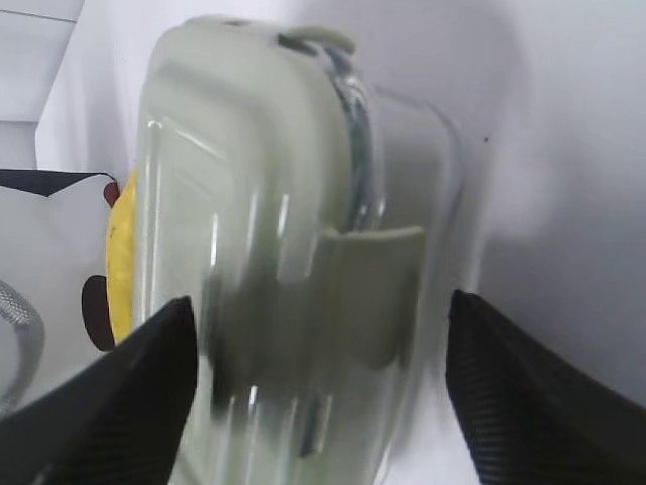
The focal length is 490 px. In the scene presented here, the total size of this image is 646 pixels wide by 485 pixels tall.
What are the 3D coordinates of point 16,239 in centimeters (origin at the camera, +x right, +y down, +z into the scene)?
(-21.2, 1.1, 34.3)

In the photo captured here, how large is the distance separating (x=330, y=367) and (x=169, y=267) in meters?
0.064

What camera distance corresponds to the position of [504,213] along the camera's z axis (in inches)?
4.82

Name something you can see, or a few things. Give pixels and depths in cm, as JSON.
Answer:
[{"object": "lunch box", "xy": [284, 252], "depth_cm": 10.3}]

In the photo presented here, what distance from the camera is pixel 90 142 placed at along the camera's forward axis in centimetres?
49.9

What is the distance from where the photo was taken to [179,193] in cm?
13.8

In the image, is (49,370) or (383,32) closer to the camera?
(383,32)

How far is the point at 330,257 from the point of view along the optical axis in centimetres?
10.2

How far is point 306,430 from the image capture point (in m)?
0.115

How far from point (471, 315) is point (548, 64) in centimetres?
5.8

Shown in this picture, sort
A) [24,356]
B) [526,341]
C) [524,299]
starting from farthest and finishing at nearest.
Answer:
[24,356] → [524,299] → [526,341]

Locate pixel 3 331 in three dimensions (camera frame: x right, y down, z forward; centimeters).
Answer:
(-20.3, 6.8, 31.5)

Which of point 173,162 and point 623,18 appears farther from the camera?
point 173,162

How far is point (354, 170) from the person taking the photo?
103 mm

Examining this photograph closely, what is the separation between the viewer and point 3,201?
35.2 cm

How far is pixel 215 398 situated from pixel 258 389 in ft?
0.056

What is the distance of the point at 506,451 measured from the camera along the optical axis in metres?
0.088

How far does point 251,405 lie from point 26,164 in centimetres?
86.9
